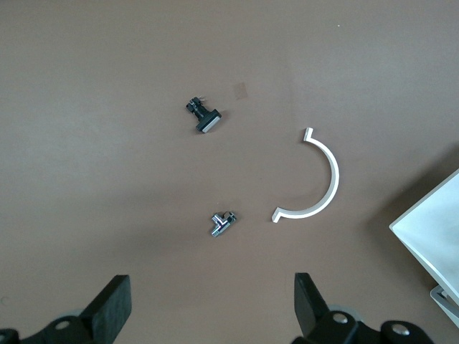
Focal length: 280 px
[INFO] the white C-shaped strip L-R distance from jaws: right 0.108 m
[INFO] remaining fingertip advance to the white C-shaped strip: 0.383 m
